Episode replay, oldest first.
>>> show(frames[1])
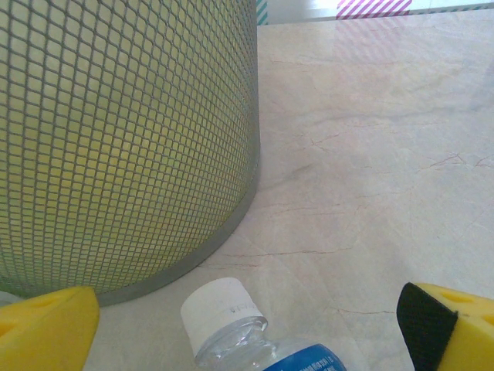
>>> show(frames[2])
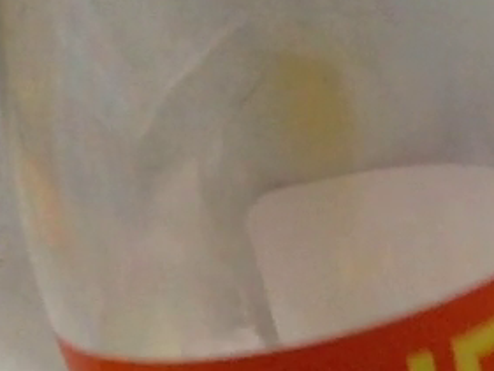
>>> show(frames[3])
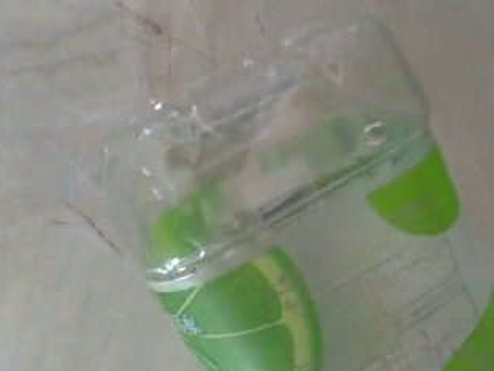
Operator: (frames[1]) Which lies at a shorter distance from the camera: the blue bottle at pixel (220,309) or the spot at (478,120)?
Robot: blue bottle at pixel (220,309)
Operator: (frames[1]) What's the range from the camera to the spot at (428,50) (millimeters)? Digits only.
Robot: 301
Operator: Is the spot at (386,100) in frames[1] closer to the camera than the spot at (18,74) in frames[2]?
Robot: Nope
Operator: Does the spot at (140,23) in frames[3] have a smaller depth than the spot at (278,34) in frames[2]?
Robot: Nope
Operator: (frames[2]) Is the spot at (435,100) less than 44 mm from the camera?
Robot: Nope
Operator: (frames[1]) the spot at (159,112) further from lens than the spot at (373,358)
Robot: Nope
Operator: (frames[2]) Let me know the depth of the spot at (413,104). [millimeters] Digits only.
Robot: 95
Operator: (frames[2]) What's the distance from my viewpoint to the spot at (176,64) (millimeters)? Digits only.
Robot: 100
